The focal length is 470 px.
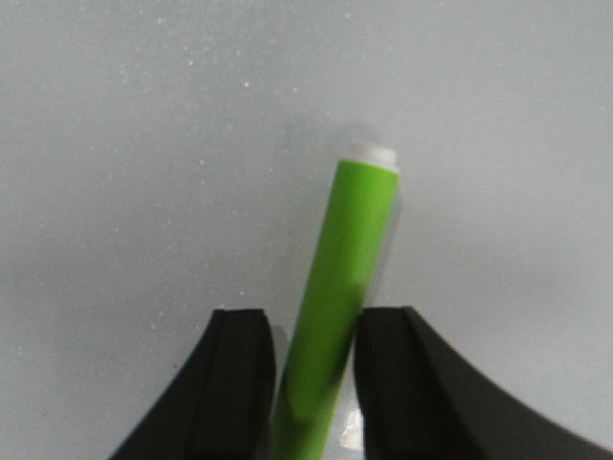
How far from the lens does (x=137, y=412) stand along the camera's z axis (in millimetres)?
131

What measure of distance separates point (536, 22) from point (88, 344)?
0.15 m

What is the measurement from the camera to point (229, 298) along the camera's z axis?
129mm

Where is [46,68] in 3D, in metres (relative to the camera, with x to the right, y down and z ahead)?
(-0.068, -0.040, 0.127)

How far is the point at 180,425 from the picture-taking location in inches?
2.99

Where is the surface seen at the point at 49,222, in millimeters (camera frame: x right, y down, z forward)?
(-69, 1, 128)

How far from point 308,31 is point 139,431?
0.10 metres

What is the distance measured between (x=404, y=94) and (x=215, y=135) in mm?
52

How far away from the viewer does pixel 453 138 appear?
0.13m

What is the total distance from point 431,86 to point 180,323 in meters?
0.09

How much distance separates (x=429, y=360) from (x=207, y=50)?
0.309 ft

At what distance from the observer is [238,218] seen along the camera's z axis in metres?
0.13

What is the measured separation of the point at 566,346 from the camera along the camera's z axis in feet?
0.42

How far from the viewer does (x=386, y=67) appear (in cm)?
12.6

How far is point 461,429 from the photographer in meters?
0.07

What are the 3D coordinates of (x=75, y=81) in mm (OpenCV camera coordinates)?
(-61, -36, 127)

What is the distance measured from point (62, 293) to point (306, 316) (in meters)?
0.07

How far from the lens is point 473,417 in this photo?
72 mm
